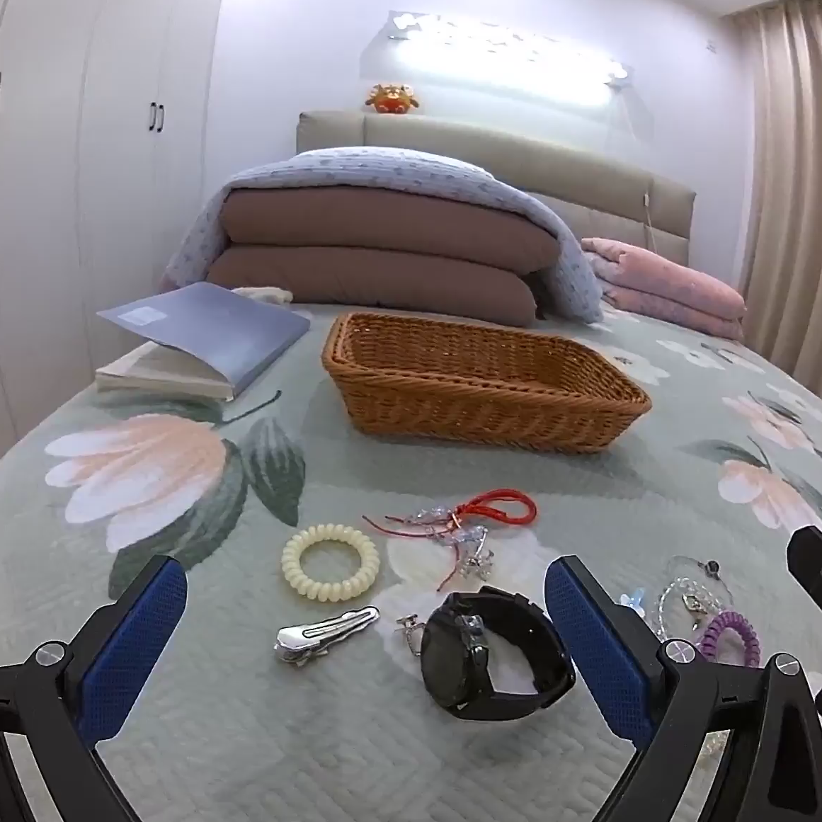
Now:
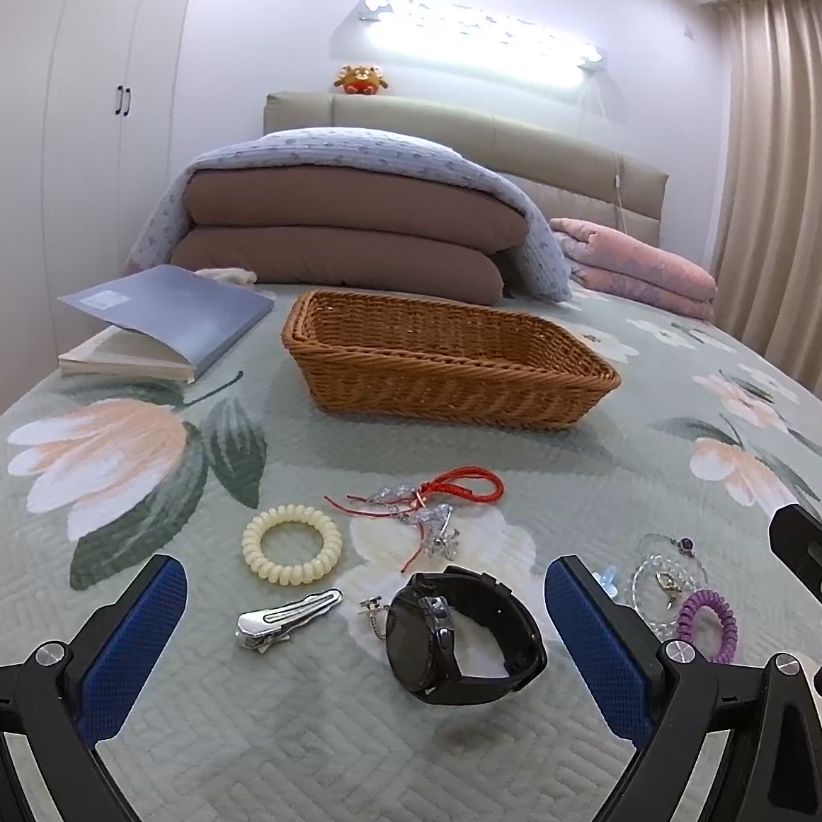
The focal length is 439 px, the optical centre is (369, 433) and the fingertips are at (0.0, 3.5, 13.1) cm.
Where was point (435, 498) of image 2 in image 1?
[471, 520]
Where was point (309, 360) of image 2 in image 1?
[349, 382]
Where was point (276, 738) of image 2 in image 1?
[311, 749]
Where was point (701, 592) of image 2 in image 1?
[725, 614]
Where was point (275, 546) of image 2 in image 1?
[313, 563]
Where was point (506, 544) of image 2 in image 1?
[539, 565]
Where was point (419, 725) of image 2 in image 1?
[450, 739]
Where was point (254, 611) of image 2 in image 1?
[293, 626]
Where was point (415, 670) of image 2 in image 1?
[449, 686]
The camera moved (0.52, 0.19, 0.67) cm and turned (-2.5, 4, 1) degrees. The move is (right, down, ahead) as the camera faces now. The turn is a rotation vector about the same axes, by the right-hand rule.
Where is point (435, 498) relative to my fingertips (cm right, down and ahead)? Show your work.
Same point in image 1: (471, 520)
Lens distortion: small
Without the rotation = (471, 520) rotated by (2.5, -4, -1) degrees = (440, 498)
Shift in x = 440 - 435 = 5 px, too small to triangulate
Depth ≈ 27.8 cm
Right of the camera = (x - centre x) * depth / focal length = (435 - 369) * 27.8 / 439 = 4.2 cm
Down from the camera = (y - centre y) * depth / focal length = (498 - 433) * 27.8 / 439 = 4.1 cm
From the fingertips = (right, down, depth) - fingertips = (4.2, 4.1, 27.8) - (0.0, 3.5, 13.1) = (4.2, 0.6, 14.7) cm
Between the fingers? no
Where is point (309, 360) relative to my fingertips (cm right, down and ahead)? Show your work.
Same point in image 1: (349, 382)
Lens distortion: small
Without the rotation = (349, 382) rotated by (2.5, -4, -1) degrees = (317, 363)
Shift in x = 317 - 309 = 8 px, too small to triangulate
Depth ≈ 30.7 cm
Right of the camera = (x - centre x) * depth / focal length = (309 - 369) * 30.7 / 439 = -4.2 cm
Down from the camera = (y - centre y) * depth / focal length = (360 - 433) * 30.7 / 439 = -5.1 cm
From the fingertips = (right, down, depth) - fingertips = (-4.2, -5.1, 30.7) - (0.0, 3.5, 13.1) = (-4.2, -8.6, 17.6) cm
Between the fingers? no
